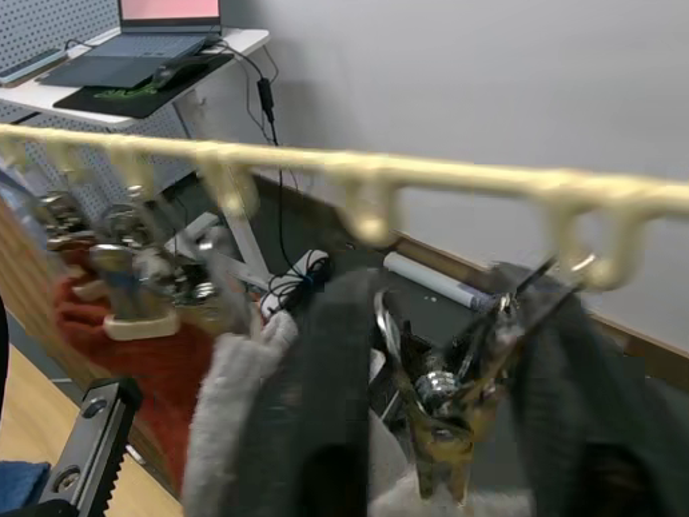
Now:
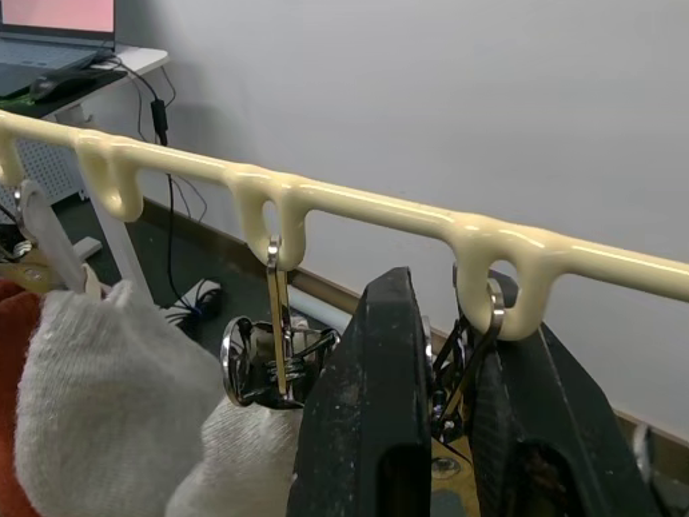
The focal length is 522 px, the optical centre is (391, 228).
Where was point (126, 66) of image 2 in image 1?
[232, 48]
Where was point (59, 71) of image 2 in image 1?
[175, 59]
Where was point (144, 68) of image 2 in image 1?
[249, 49]
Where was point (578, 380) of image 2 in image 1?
on the gripper
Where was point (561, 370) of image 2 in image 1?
on the gripper
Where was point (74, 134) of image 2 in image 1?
moved
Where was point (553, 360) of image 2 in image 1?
on the gripper
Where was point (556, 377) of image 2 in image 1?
on the gripper
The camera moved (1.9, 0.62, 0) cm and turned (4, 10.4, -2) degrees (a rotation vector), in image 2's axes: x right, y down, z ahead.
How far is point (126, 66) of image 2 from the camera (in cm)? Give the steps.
Same point in image 1: (232, 48)
Lens distortion: small
Without the rotation = (232, 48) rotated by (-4, -10.4, 2) degrees = (133, 69)
Parallax in x = 133 - 126 = 7 px, too small to triangulate
Depth ~ 95.0 cm
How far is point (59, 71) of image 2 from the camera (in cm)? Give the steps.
Same point in image 1: (175, 59)
Lens distortion: too large to triangulate
Depth ~ 90.4 cm
